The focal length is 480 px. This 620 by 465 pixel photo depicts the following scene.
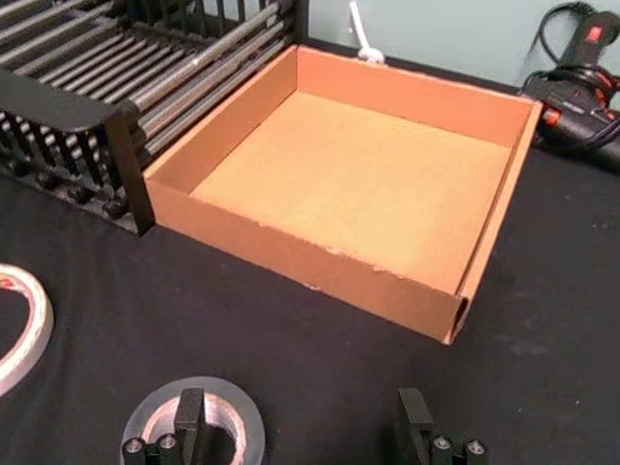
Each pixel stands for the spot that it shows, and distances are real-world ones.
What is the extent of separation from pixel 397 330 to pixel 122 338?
0.147 meters

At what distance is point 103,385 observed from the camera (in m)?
0.226

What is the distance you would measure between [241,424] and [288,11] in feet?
1.051

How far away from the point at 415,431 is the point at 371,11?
0.424 metres

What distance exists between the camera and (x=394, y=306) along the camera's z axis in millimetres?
249

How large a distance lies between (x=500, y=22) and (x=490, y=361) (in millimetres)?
319

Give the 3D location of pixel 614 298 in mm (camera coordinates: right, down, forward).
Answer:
(171, 38, 273)

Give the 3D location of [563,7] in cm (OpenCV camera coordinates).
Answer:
(20.4, -18.1, 40.3)

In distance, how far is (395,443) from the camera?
21.0 centimetres

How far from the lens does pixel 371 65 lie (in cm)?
39.1

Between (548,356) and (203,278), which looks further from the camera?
(203,278)

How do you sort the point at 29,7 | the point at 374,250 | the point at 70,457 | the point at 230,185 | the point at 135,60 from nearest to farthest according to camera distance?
the point at 70,457 → the point at 374,250 → the point at 230,185 → the point at 29,7 → the point at 135,60

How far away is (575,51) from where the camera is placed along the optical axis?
1.224 ft

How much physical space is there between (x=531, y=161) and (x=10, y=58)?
422mm

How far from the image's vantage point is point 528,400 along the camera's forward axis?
0.227 m

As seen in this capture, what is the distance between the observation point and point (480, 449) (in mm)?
149

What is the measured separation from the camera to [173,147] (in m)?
0.301

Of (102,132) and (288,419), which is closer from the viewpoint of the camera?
(288,419)

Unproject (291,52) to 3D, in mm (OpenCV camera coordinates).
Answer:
(-15, -148, 400)

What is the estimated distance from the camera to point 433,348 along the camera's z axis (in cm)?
24.7

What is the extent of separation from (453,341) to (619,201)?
0.176 m

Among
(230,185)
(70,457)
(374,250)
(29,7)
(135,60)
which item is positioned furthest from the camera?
(135,60)
